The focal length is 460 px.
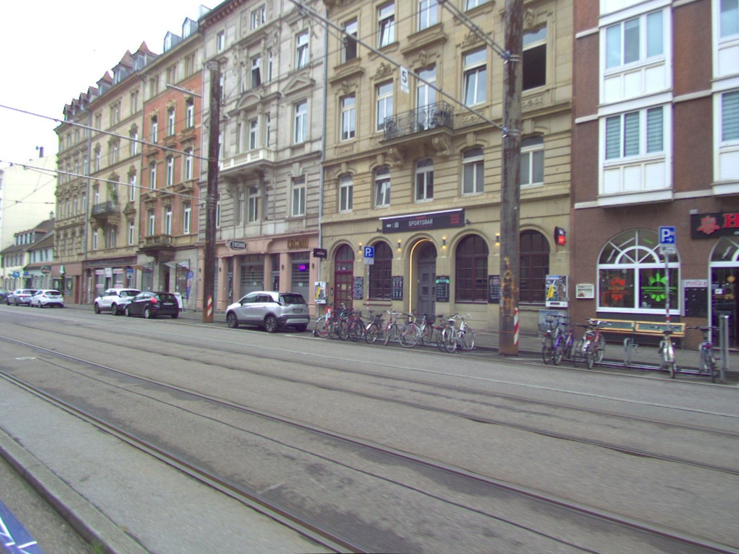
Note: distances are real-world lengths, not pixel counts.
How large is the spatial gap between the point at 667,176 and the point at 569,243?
3.26 meters

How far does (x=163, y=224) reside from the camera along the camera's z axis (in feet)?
110

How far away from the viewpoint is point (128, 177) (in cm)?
3756

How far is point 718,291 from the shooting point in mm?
12805

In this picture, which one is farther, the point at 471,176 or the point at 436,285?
the point at 436,285

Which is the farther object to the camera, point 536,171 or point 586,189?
point 536,171

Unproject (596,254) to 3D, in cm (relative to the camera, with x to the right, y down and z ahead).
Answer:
(711, -69, 1469)

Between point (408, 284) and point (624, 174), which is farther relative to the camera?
point (408, 284)

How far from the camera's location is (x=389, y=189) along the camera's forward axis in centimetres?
1998

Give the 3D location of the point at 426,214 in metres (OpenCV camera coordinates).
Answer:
(2.27, -2.44, 18.62)

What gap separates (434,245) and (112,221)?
31316 millimetres

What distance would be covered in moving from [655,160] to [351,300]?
13.0 metres

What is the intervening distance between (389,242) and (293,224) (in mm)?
6452

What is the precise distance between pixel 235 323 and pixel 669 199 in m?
15.7

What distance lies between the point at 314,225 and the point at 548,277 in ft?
38.9

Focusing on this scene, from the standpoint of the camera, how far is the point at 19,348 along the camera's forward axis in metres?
10.7

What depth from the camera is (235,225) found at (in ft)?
90.1

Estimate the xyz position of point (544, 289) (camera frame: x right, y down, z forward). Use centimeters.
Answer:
(601, 43, 1607)

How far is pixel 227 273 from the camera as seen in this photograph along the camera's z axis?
28.1 metres

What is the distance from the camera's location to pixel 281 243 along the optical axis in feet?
80.8

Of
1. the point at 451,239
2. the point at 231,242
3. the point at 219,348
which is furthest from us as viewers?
the point at 231,242

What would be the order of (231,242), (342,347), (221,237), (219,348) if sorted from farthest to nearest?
(221,237), (231,242), (342,347), (219,348)

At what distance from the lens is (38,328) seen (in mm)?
16478
